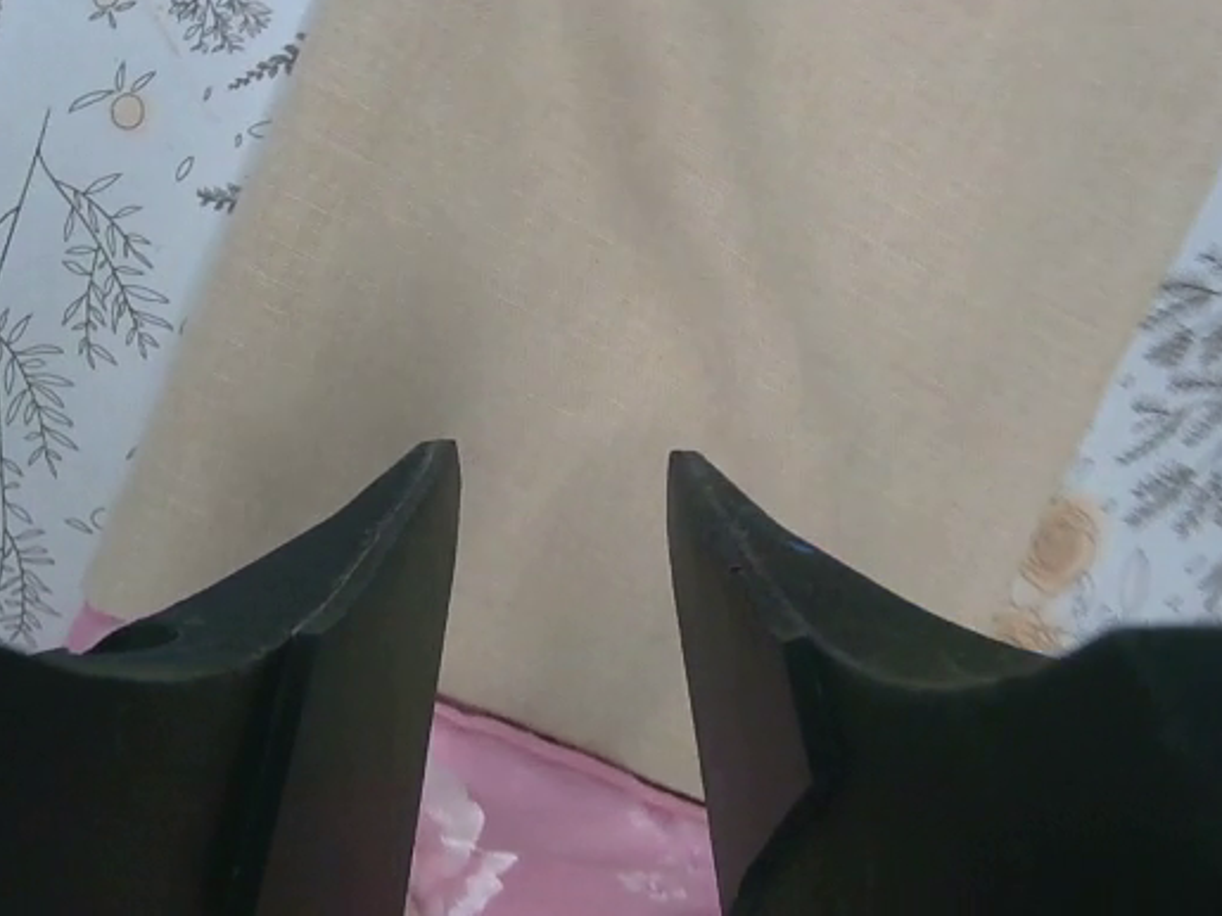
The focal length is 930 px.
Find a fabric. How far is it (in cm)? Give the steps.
Pixel: (772, 126)
Edges: (312, 32), (1115, 356)
Size in the image = √((1115 - 312)² + (356 - 32)²) = 866 px
Actual size ≈ 24.1 cm
Distance = focal length · actual size / size in the image = 930 · 24.1 / 866 = 25.9 cm
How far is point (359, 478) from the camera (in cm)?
24.9
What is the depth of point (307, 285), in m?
0.240
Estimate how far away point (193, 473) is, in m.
0.243
